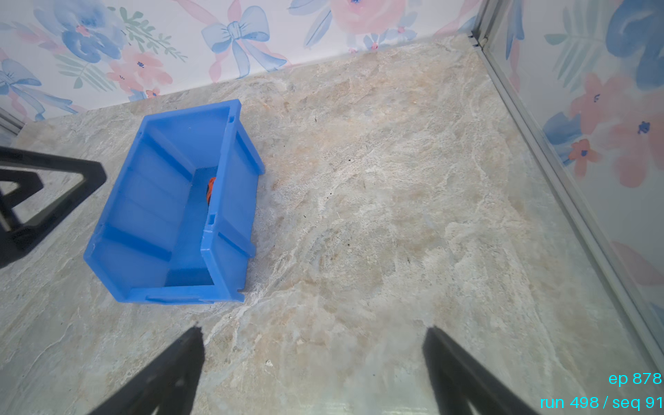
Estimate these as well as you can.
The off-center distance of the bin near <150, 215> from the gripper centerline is 23 centimetres left.
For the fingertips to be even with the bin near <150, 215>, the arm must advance 23 centimetres.
